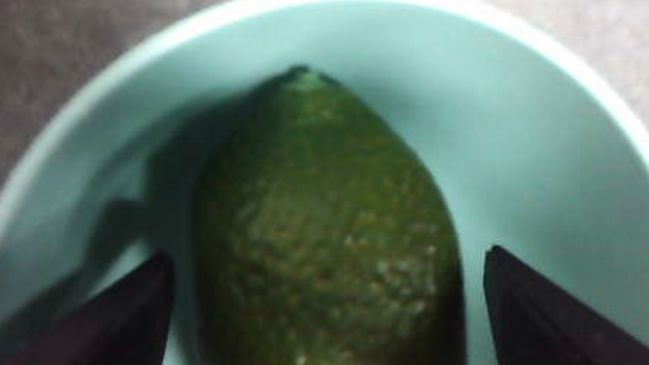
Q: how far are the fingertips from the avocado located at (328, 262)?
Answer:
2.2 cm
